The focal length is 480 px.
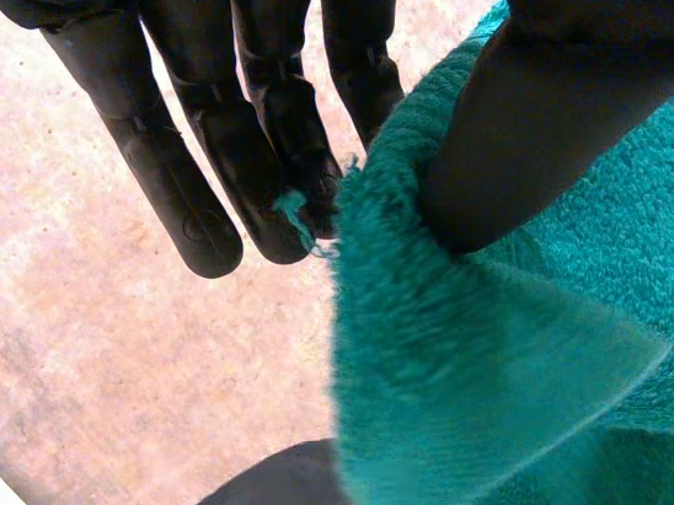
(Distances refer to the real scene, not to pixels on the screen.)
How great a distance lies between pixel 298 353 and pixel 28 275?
0.37 m

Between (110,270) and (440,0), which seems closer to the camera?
(110,270)

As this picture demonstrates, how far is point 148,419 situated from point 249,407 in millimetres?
136

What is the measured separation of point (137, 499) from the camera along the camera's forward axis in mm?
640

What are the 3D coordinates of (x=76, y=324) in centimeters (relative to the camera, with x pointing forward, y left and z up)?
(63.6, 34.4, -9.6)

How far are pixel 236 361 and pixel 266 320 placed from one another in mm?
72

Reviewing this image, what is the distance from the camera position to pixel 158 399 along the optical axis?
25.71 inches

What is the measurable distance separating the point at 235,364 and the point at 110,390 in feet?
0.55

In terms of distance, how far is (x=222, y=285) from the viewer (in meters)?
0.68

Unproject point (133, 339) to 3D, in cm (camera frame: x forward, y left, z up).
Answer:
(65.0, 27.6, -11.9)

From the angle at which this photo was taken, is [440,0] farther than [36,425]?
Yes

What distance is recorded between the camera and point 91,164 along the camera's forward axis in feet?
2.14

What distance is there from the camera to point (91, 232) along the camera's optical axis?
0.65m

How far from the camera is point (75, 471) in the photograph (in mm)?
625

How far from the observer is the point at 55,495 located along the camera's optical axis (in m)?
0.62

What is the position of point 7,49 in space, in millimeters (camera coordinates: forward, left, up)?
(635, 428, 264)

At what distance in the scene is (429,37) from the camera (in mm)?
778

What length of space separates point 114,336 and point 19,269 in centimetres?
14.7

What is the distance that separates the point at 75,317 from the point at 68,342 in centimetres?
3.3

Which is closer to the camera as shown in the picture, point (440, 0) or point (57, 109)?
point (57, 109)

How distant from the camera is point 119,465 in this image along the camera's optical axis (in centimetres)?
63.8
